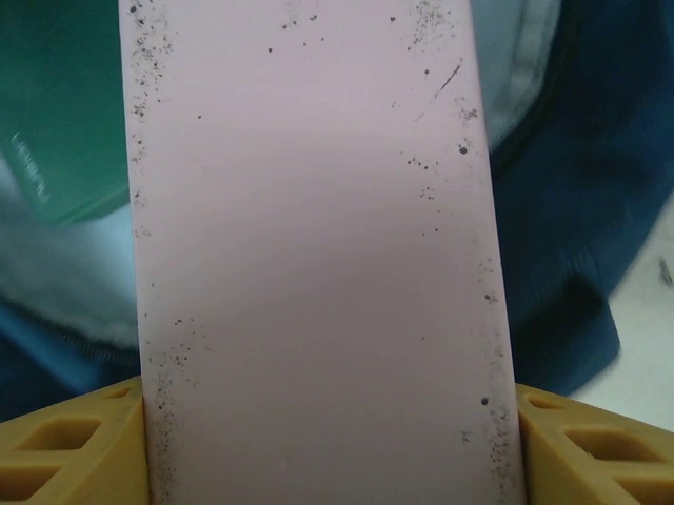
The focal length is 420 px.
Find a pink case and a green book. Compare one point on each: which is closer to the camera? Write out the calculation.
Pink case: at (316, 210), depth ≈ 7.2 cm
Green book: at (53, 105), depth ≈ 15.3 cm
Compare the depths: 7.2 < 15.3
Answer: pink case
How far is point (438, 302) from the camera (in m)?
0.070
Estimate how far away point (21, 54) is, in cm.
15.4
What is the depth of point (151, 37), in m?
0.074
